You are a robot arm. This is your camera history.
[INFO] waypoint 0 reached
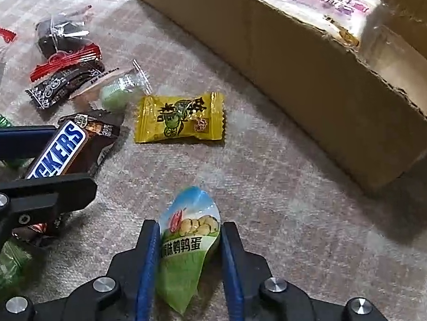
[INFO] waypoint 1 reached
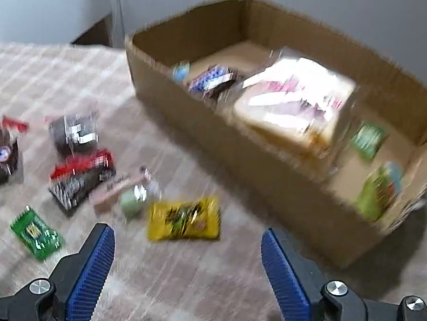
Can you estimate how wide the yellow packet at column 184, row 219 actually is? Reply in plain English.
Side to side, the width of the yellow packet at column 184, row 219 is about 2.5 cm.
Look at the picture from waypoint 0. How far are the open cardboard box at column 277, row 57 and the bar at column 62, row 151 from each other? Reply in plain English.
The real-world distance between the open cardboard box at column 277, row 57 and the bar at column 62, row 151 is approximately 11.5 cm.
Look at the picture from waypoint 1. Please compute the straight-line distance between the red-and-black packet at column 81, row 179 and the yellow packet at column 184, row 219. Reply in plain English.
From the red-and-black packet at column 81, row 179 to the yellow packet at column 184, row 219 it is 8.6 cm.
